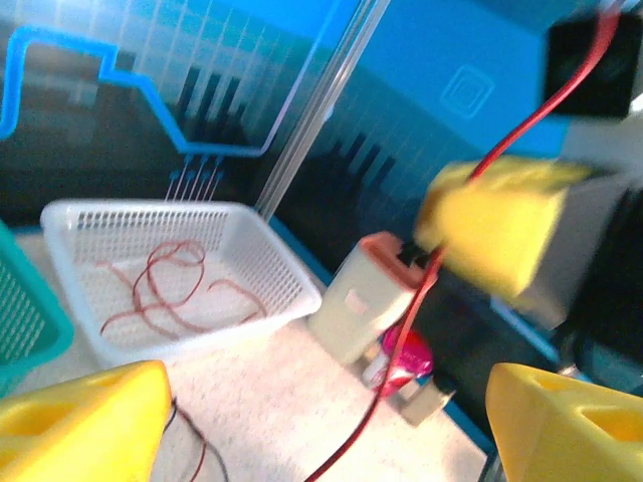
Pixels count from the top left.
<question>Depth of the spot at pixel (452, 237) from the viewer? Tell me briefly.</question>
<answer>5.1 inches from the camera.</answer>
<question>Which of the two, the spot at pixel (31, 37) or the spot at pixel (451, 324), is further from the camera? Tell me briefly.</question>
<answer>The spot at pixel (451, 324), by depth.</answer>
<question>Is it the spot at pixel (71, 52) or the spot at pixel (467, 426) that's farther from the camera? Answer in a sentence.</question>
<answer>The spot at pixel (467, 426) lies farther out.</answer>
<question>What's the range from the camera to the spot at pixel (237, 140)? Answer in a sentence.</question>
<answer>I'd say 31.4 inches.</answer>
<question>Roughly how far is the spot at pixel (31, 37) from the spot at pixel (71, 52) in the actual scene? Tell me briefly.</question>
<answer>roughly 1.7 inches</answer>
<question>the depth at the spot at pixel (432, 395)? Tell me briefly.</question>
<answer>Looks like 25.1 inches.</answer>
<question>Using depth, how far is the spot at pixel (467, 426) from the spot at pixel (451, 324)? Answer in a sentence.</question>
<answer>It's about 7.7 inches.</answer>
